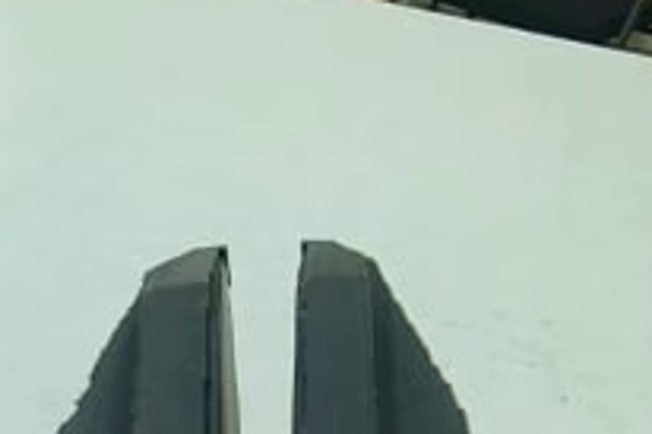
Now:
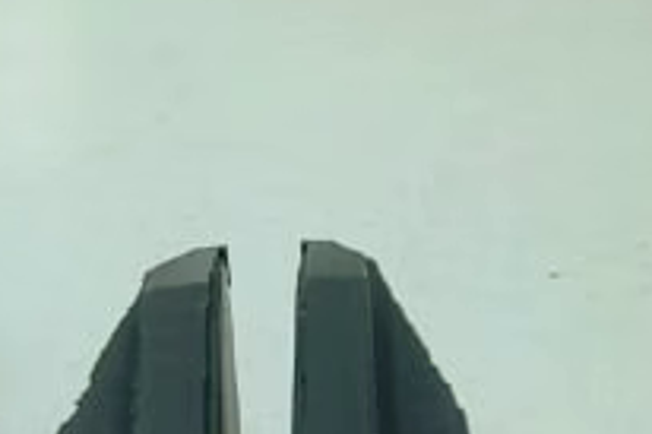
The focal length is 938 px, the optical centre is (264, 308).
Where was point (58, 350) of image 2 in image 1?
out of view
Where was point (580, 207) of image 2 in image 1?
[445, 274]
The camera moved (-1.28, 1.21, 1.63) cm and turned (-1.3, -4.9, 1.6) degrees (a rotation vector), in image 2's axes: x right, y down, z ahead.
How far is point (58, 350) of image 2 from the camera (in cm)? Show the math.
Same point in image 1: out of view, so can't triangulate
Depth ≈ 23.5 cm
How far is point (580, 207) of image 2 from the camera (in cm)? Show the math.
Same point in image 1: (445, 274)
Lens distortion: small
Corrected for the turn = (445, 274) rotated by (1.3, 4.9, -1.6) degrees = (529, 245)
Shift in x = 529 - 580 = -51 px
Pixels from centre = 529 - 264 = 265 px
Depth = (focal length × move right - pixels from centre × move ahead) / shift = (938 × (-1.28) - 265 × 1.63) / (-51) = (-1200.64 - 431.95) / (-51) = -1632.59 / (-51) = 32.0 cm
